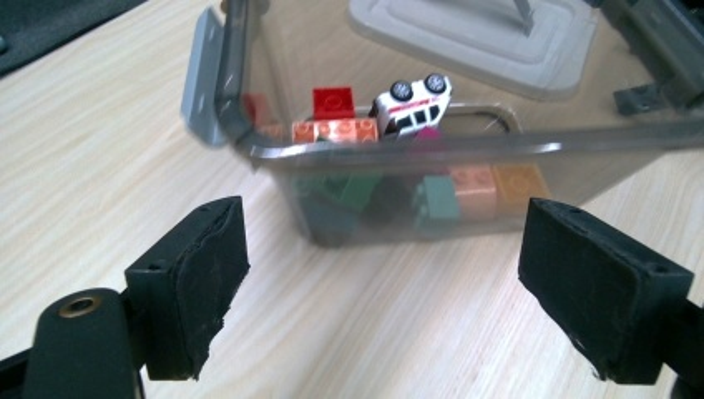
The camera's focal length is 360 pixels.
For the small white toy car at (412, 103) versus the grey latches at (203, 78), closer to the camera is the grey latches.
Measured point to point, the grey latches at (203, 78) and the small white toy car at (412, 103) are 148 millimetres apart.
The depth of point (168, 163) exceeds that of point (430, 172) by 114 millimetres.
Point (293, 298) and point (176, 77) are 238 millimetres apart.
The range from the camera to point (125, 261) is 244 millimetres.
